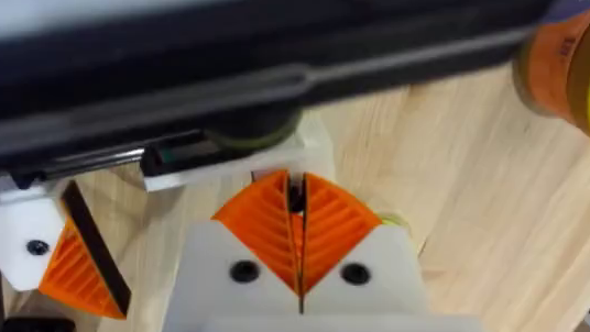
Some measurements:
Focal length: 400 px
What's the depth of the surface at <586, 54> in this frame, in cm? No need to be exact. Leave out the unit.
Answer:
31
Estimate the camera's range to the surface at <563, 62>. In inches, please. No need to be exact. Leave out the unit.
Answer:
13
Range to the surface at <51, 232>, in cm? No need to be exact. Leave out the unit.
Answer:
19
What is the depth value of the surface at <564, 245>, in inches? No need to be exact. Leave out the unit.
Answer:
21
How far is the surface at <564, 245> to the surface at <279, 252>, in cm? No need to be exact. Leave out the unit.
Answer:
51
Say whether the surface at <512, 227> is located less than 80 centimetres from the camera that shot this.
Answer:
yes
